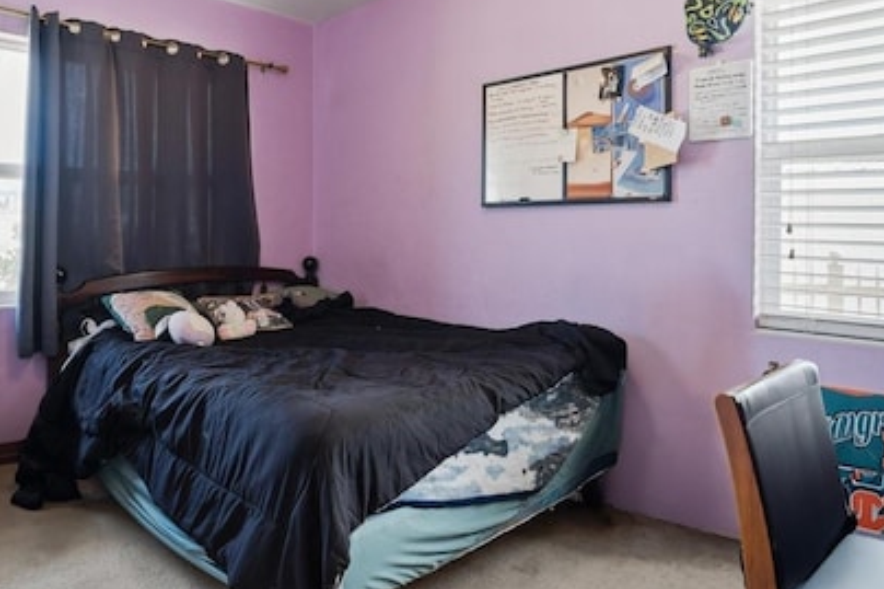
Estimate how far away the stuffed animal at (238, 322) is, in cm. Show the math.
Edge pixels: (213, 320), (256, 320)
Actual size ≈ 19.7 cm
Apparent size = 256 - 213 = 43 px
Focal length ≈ 640 px
Distance from the camera = focal length * actual size / apparent size = 640 * 19.7 / 43 = 293.2 cm
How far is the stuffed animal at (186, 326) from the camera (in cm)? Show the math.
Edge pixels: (156, 326), (215, 332)
Actual size ≈ 25.1 cm
Apparent size = sqrt((215 - 156)^2 + (332 - 326)^2) = 59 px
Distance from the camera = focal length * actual size / apparent size = 640 * 25.1 / 59 = 272.3 cm
